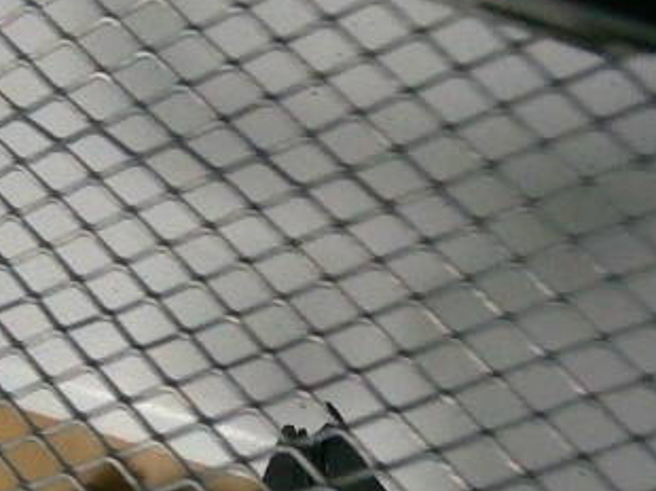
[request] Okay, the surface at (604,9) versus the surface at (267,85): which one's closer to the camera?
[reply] The surface at (604,9).
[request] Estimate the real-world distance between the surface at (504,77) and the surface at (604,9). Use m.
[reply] About 0.078 m.
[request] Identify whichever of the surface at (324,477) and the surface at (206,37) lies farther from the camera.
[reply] The surface at (206,37).
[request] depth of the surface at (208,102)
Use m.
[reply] About 0.142 m.
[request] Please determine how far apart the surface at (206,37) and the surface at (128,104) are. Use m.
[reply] About 0.018 m.
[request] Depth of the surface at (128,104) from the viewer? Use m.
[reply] About 0.145 m.
